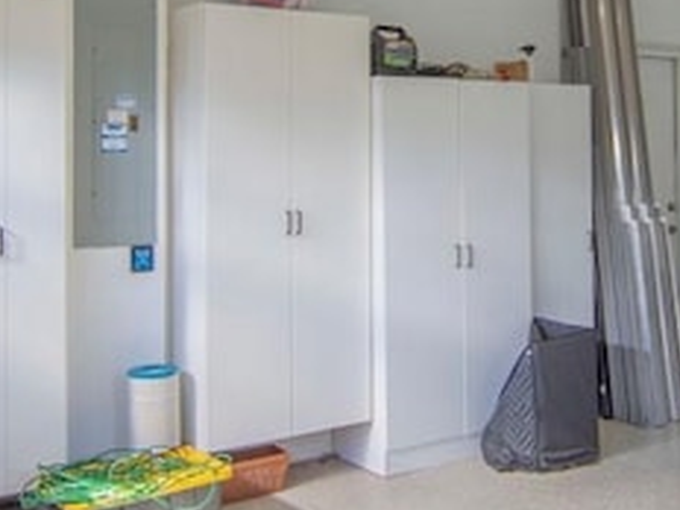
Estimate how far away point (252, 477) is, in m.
4.309
